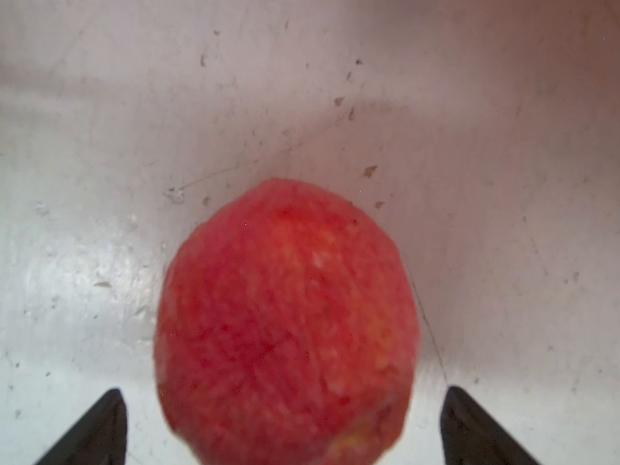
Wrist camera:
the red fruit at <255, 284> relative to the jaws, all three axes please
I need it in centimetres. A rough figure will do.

1 cm to the left; 4 cm up; 0 cm back

